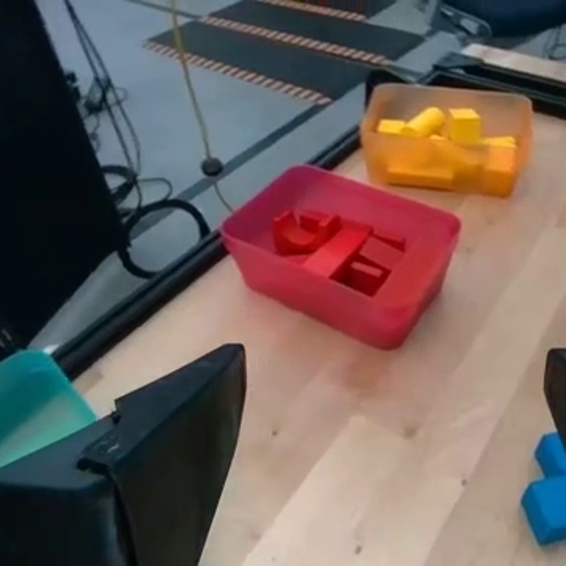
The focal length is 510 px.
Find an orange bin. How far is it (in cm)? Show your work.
Pixel: (441, 164)
Edges: (362, 129), (530, 147)
Size in the image = √((530 - 362)² + (147 - 129)²) = 169 px
True size ≈ 19.0 cm
Depth = focal length · true size / size in the image = 510 · 19.0 / 169 = 57.3 cm
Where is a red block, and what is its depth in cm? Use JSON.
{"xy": [335, 253], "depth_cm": 45.6}
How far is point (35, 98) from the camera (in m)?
1.310
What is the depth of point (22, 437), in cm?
37.1
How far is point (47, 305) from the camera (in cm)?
149.1
